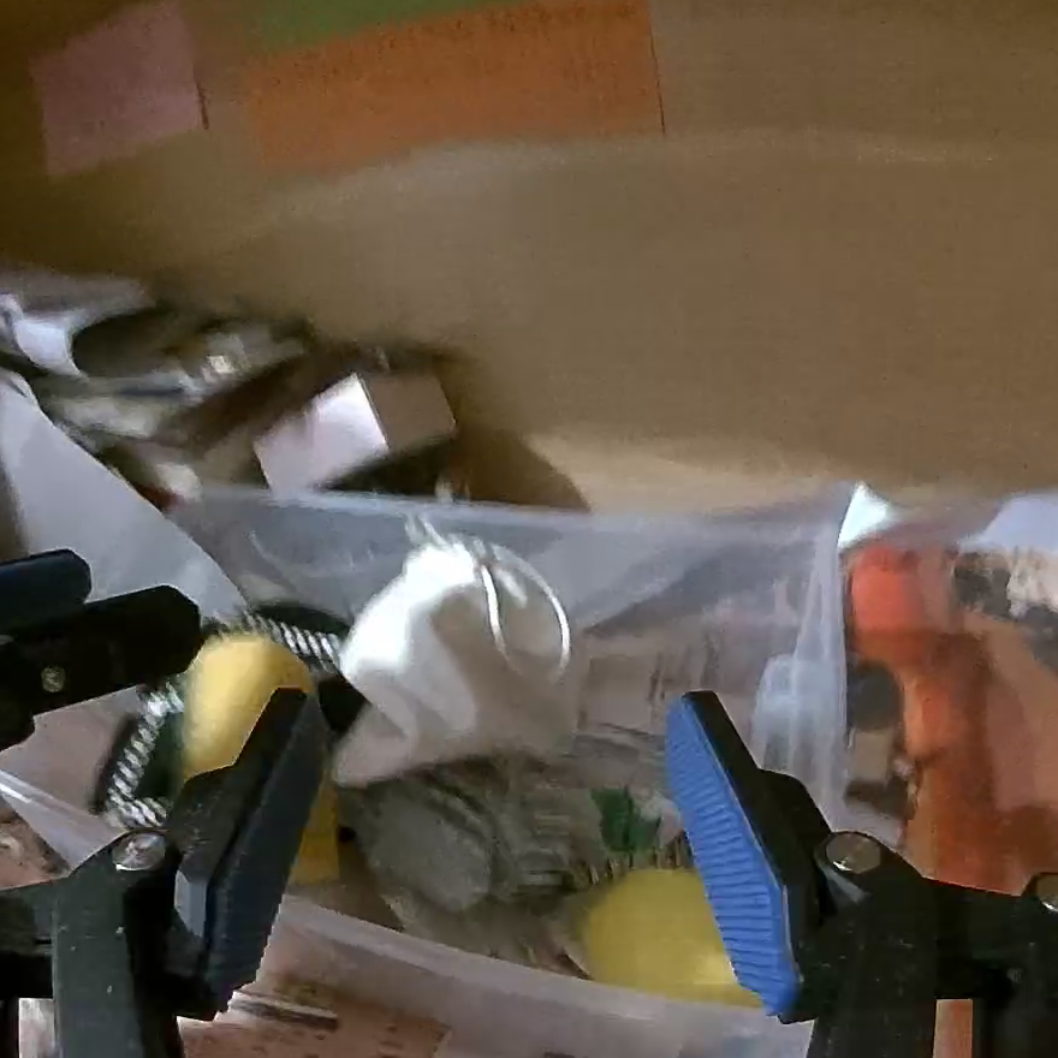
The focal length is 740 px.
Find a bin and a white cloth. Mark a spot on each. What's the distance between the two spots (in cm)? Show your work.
Bin: at (512, 994), depth: about 12.9 cm
White cloth: at (452, 670), depth: about 19.1 cm
Gap in the image plane: about 5.9 cm
Depth gap = 19.1 - 12.9 = 6.2 cm
Total distance = sqrt(gap in the image plane^2 + depth gap^2) = sqrt(5.9^2 + 6.2^2) = 8.6 cm
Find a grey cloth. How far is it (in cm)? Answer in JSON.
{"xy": [464, 838], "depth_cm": 18.0}
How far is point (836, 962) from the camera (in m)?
0.061
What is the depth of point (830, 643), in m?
0.186
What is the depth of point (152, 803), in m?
0.208
